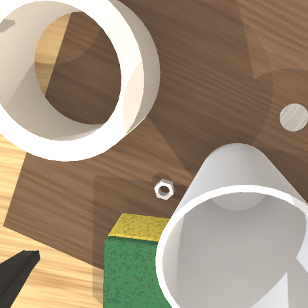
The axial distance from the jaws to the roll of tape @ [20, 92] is 10.9 cm.
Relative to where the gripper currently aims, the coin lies 6.7 cm right and 2.5 cm up.
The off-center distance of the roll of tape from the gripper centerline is 11.2 cm left.
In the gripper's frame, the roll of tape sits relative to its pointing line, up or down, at 4.3 cm up.
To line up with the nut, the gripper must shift left.
